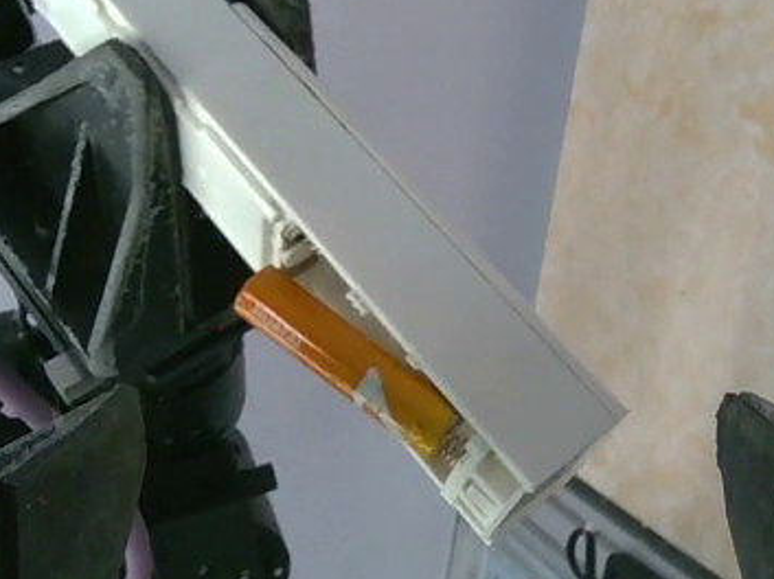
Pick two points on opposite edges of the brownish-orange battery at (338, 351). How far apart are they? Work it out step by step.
Actual span ≈ 4.3 cm
Endpoints: (247, 282), (448, 435)
Span in pixels = sqrt((448 - 247)^2 + (435 - 282)^2) = 253 px
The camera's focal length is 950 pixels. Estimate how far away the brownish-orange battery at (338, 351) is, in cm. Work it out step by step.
Depth = focal length * actual span / span in pixels = 950 * 4.3 / 253 = 16.1 cm
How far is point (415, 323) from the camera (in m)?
0.143
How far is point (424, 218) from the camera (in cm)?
15.2
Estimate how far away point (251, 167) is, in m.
0.153
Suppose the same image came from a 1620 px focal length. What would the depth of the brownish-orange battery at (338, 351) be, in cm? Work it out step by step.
Depth = focal length * actual span / span in pixels = 1620 * 4.3 / 253 = 27.5 cm
